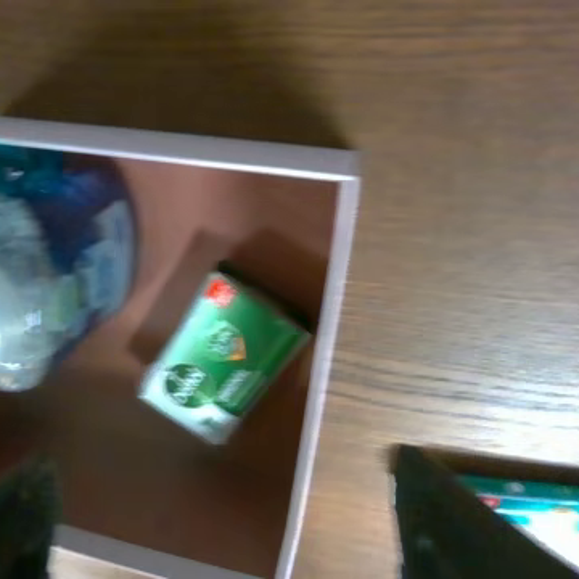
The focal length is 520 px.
A gripper closing on the green packet seen at <237, 340> needs an opening of about 55 mm.
